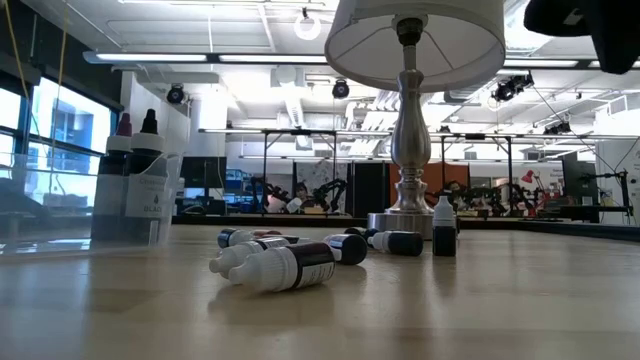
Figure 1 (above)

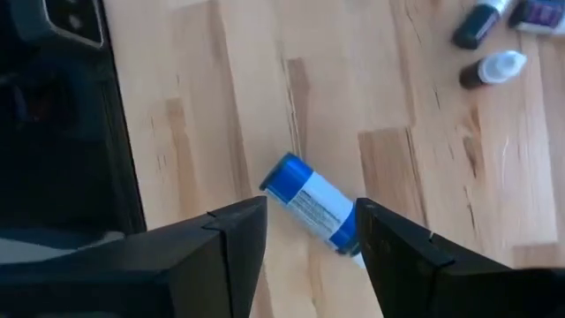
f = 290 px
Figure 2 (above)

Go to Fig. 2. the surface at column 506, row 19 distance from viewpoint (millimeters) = 200
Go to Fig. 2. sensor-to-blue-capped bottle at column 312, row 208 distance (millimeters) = 183
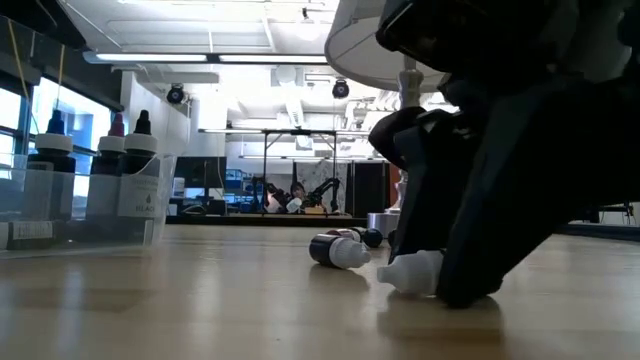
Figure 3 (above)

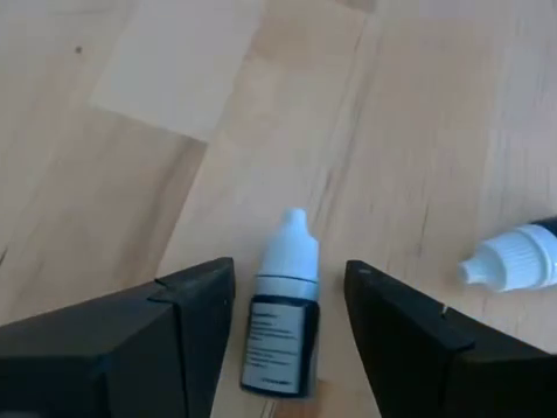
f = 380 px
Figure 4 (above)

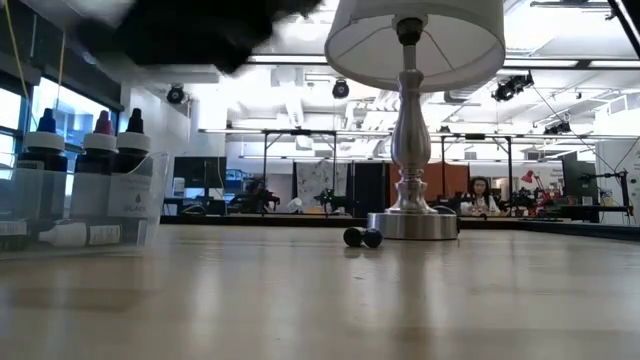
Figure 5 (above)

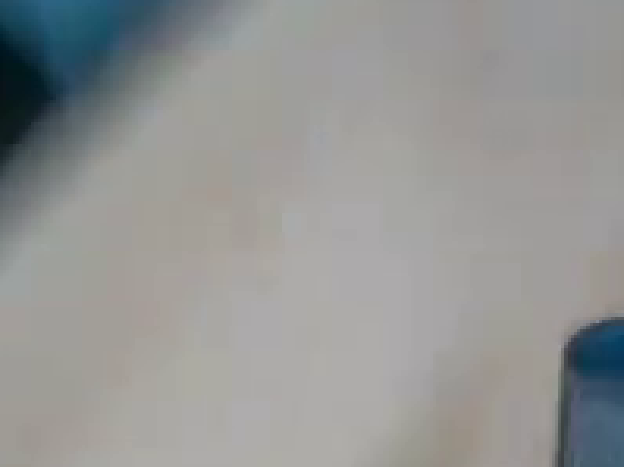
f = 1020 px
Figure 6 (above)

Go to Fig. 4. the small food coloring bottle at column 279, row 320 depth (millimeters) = 90
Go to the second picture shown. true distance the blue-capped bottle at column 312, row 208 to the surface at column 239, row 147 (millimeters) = 81
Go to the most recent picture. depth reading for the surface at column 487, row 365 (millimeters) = 214
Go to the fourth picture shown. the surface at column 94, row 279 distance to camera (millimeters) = 100
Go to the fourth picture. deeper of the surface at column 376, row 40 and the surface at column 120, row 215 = surface at column 376, row 40
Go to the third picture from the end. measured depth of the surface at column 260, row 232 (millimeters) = 108
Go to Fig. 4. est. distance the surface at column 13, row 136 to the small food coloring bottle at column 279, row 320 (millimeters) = 94
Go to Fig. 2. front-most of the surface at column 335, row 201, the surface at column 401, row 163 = surface at column 335, row 201
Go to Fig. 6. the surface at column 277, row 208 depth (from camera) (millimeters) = 241
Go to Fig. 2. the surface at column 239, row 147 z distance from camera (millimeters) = 227
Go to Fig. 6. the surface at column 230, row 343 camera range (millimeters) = 224
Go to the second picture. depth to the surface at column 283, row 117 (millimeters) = 222
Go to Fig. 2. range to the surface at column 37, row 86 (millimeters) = 238
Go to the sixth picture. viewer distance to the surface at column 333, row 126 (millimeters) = 252
